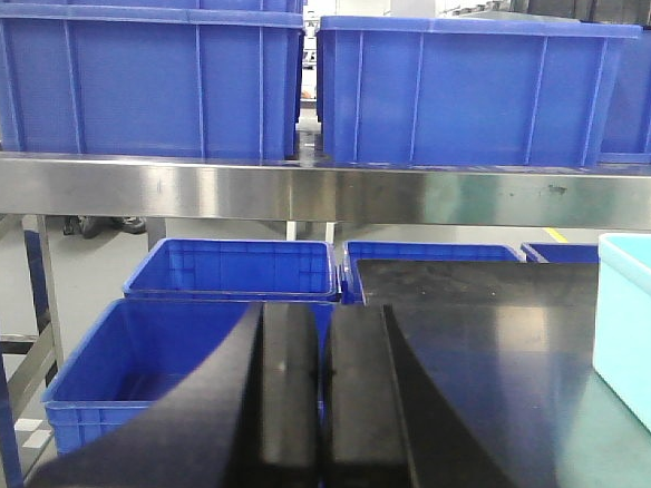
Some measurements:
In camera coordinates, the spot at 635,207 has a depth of 0.612 m.
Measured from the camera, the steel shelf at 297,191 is 0.591 m away.
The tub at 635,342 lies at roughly 0.373 m from the camera.
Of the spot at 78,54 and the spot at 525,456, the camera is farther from the spot at 78,54.
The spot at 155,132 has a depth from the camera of 0.608 m.
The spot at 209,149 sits 0.619 m from the camera.
